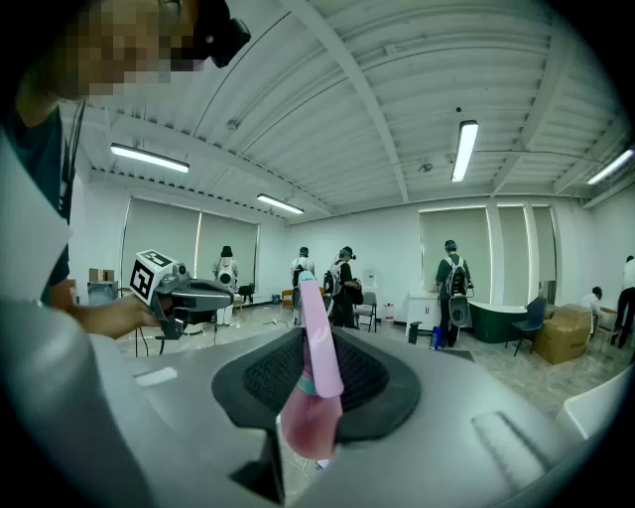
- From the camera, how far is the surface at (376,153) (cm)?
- Maybe 189.7 centimeters.
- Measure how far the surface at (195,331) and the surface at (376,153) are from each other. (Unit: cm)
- Straight line: 427.7 centimeters.
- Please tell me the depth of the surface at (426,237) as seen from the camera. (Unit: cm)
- The camera is 294.3 centimeters from the surface at (426,237).
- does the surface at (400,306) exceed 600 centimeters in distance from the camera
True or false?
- False
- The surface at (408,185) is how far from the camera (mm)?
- The camera is 2606 millimeters from the surface at (408,185).
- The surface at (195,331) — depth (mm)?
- The surface at (195,331) sits about 2140 millimeters away.
